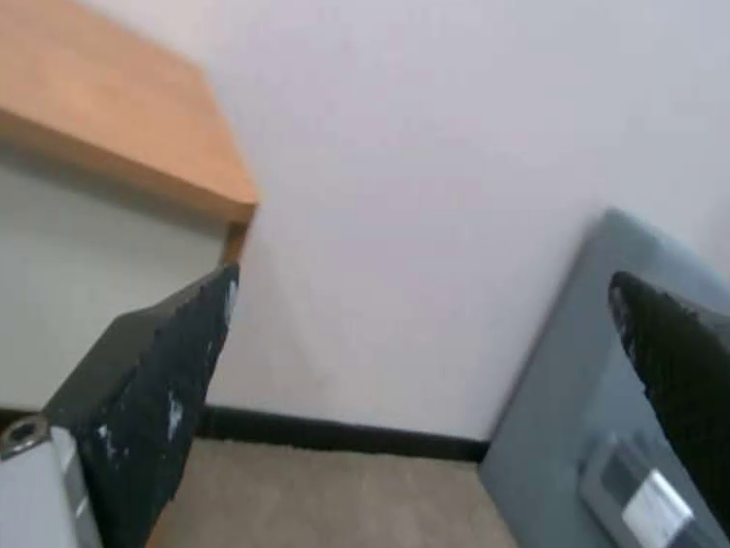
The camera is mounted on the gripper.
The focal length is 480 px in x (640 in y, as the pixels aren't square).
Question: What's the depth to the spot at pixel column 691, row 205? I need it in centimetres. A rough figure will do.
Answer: 106

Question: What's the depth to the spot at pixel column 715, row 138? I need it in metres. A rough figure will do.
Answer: 1.01

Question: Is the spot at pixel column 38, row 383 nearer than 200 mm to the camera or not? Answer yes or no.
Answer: no

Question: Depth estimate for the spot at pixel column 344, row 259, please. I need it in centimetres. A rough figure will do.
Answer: 77

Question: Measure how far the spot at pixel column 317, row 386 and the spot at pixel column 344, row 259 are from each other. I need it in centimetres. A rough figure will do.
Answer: 18

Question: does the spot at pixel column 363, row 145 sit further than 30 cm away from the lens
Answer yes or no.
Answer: yes

